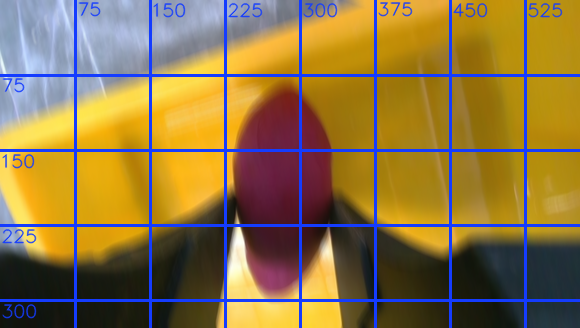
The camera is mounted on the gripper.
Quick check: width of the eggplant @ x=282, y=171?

approximately 4.1 centimeters

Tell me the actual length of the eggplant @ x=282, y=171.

approximately 9.4 centimeters

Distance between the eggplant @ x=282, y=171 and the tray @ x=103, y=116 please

approximately 7.5 centimeters

